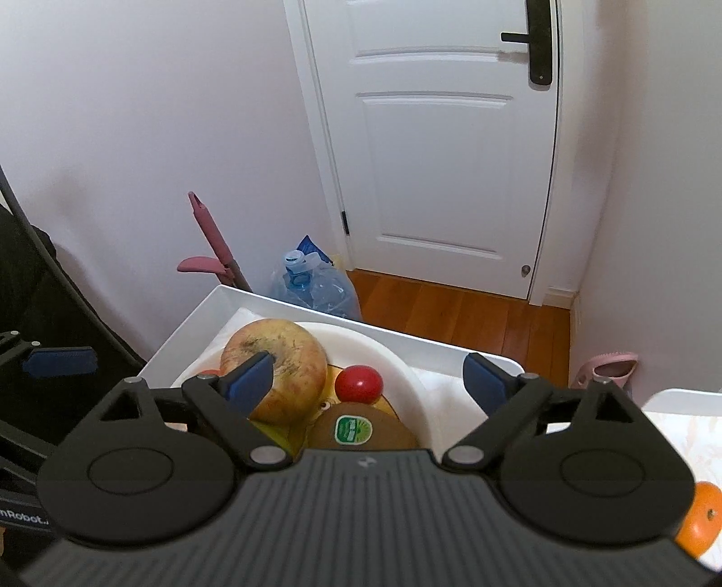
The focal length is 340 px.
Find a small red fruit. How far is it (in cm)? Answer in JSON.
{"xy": [359, 384], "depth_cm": 20.8}
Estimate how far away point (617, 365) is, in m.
0.48
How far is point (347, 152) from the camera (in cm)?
114.3
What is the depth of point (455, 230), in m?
1.18
